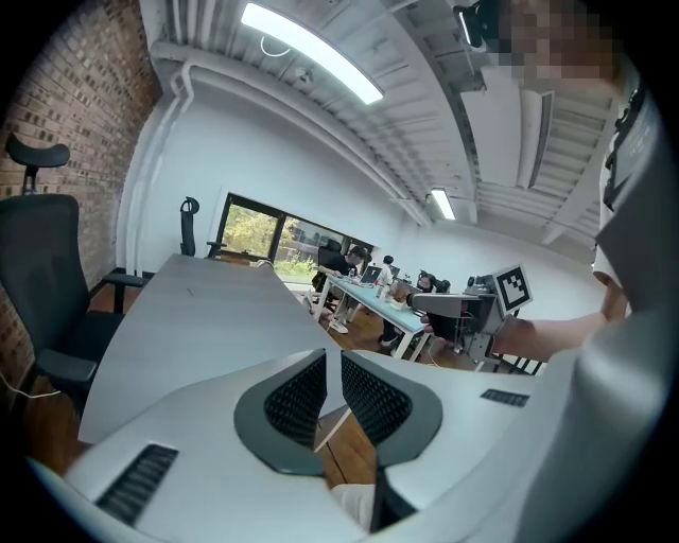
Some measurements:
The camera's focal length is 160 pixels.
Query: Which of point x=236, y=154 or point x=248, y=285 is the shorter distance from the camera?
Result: point x=248, y=285
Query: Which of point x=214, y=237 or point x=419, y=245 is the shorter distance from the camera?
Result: point x=214, y=237
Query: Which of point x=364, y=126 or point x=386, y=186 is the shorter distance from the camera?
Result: point x=364, y=126
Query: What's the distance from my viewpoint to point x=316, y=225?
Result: 9.5 ft
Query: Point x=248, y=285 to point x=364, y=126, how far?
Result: 9.0 ft
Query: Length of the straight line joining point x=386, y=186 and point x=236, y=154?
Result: 8.2 ft
